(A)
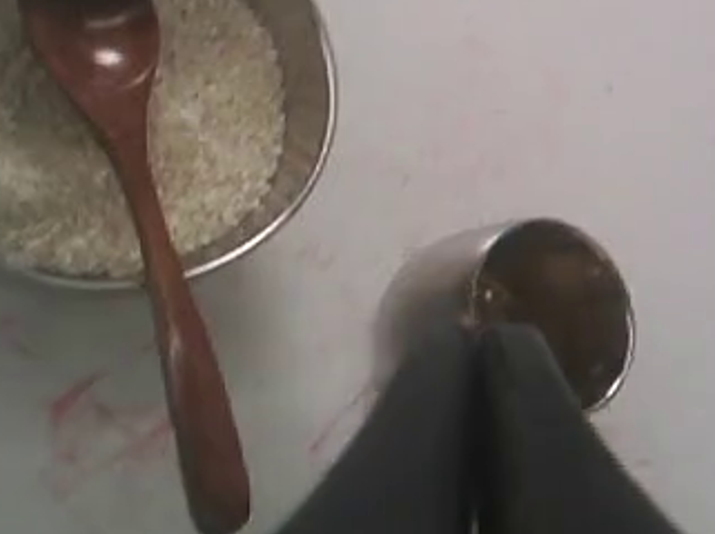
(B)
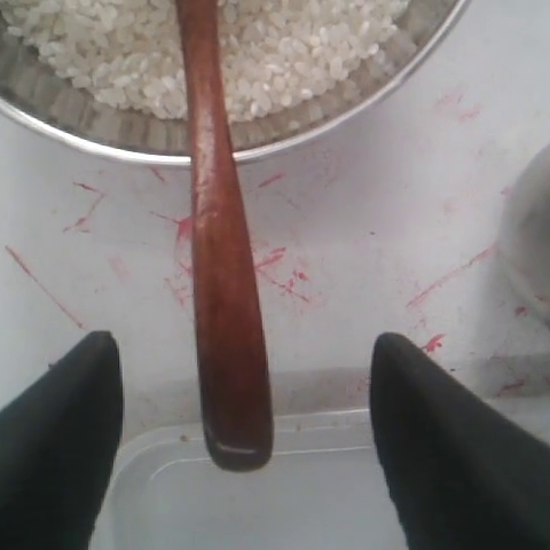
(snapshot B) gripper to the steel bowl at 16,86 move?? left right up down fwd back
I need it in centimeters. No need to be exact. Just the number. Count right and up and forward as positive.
[-5, 6, 3]
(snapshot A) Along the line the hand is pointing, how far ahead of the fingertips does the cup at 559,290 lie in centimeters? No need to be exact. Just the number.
26
